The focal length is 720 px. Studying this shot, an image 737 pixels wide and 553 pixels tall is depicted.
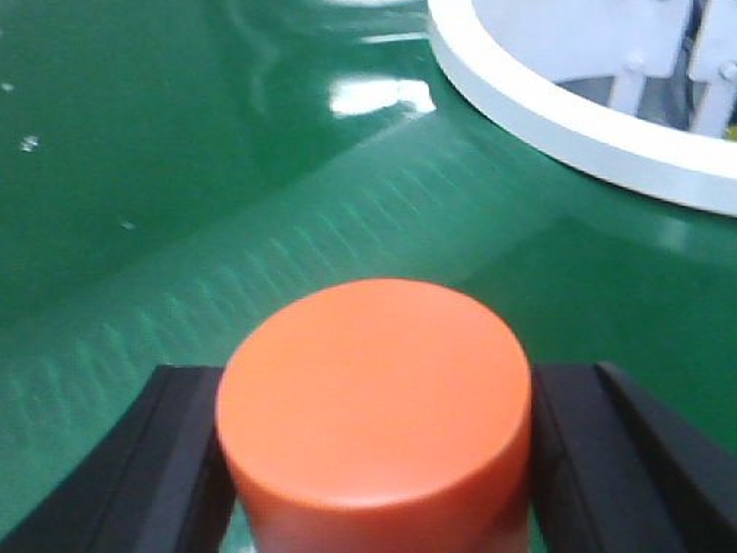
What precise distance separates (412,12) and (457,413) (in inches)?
26.98

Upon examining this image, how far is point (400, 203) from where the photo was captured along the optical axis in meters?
0.52

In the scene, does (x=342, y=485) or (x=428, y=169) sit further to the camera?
(x=428, y=169)

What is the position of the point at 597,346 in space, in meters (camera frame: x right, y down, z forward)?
(0.134, 0.041, 0.423)

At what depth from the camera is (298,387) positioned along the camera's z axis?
0.10 meters

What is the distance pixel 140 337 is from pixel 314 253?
0.395ft

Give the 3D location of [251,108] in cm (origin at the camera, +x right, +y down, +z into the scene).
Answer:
(-9.8, -14.2, 60.4)

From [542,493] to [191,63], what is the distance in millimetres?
628

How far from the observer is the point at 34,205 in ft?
1.72

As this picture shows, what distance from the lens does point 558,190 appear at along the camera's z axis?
521 millimetres

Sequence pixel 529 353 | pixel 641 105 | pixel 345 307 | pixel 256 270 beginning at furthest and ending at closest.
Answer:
pixel 641 105, pixel 256 270, pixel 529 353, pixel 345 307

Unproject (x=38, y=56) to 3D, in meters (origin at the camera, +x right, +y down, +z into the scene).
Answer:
(-0.305, -0.205, 0.669)

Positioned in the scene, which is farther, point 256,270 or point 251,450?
point 256,270

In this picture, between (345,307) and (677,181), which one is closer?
(345,307)

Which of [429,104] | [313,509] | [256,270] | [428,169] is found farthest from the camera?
[429,104]

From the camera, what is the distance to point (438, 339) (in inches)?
4.37

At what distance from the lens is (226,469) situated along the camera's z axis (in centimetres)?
10.6

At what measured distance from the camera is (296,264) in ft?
1.56

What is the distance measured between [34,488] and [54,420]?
3.8cm

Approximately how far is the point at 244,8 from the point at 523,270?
0.45 meters

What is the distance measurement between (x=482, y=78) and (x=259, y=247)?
9.01 inches

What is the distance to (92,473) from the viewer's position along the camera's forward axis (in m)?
0.10

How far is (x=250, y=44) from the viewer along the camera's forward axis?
0.68 m
